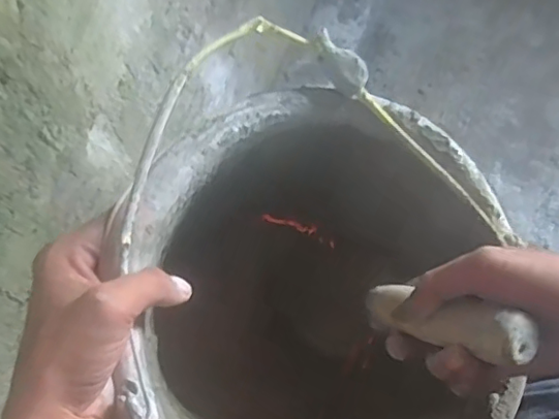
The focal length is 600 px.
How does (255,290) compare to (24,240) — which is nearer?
(255,290)

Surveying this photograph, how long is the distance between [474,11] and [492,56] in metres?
0.13

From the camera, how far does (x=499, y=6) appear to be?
5.653ft

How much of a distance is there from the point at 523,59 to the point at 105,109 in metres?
1.25

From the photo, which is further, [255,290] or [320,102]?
[255,290]

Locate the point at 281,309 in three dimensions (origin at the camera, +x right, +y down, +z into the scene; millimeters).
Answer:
(2, 89, 521)

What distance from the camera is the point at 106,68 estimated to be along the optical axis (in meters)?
0.83

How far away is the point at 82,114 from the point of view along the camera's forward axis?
0.81 meters

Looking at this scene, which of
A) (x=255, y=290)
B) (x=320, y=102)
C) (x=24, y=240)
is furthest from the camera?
(x=24, y=240)

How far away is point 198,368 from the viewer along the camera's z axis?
528 mm

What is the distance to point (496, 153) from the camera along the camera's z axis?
1.57 meters

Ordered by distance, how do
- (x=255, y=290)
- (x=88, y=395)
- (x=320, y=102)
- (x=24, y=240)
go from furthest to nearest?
(x=24, y=240) > (x=255, y=290) > (x=320, y=102) > (x=88, y=395)

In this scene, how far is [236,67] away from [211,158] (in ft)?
3.05

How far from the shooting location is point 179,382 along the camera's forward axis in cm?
52.7

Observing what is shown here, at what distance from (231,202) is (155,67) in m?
0.48

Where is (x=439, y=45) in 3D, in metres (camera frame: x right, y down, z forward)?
(0.440, -0.433, 1.709)

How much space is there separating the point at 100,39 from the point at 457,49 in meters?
1.17

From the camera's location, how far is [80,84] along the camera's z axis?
0.79m

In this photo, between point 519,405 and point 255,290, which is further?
point 255,290

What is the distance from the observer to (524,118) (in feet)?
5.27

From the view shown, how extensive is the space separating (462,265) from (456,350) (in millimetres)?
47

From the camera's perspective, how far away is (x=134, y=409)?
1.001ft

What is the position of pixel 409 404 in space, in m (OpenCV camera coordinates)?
(0.113, 0.169, 0.495)
